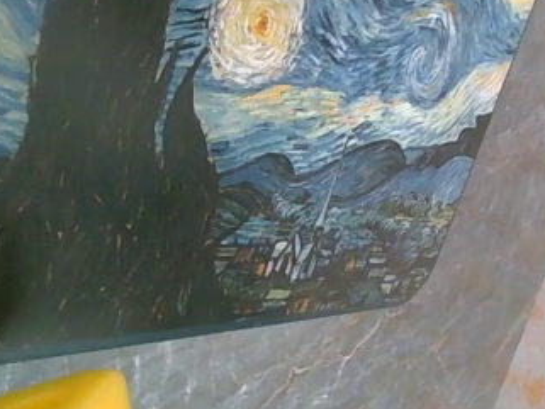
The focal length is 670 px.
So how far away from us is pixel (143,275) in this picture? Use centimeters. Round it.
=> 12 centimetres.
Guess how far the mat at (226,34) is from the lens. Use centimeters. Round it.
=> 11 centimetres.
Which one's further back, pixel (51,48) or pixel (265,201)?
=> Pixel (265,201).
the depth at pixel (146,153)? Use centimeters. Round it.
=> 11 centimetres.
camera distance: pixel (70,343) less than pixel (399,224)?
=> Yes.
What's the depth to pixel (99,364)? Use centimeters. Round it.
=> 23 centimetres.
dist pixel (143,275) to the mat at (226,34)? Use centimeters. Round it.
=> 4 centimetres.
